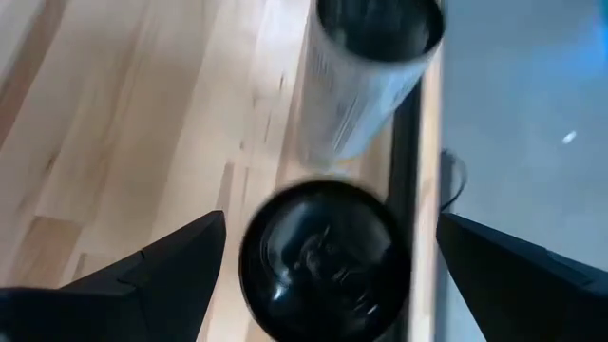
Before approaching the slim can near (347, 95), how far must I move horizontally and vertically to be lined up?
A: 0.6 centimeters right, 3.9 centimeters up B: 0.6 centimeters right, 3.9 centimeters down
A: 0.6 centimeters right, 3.9 centimeters up
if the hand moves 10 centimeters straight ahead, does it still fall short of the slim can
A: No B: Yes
A: No
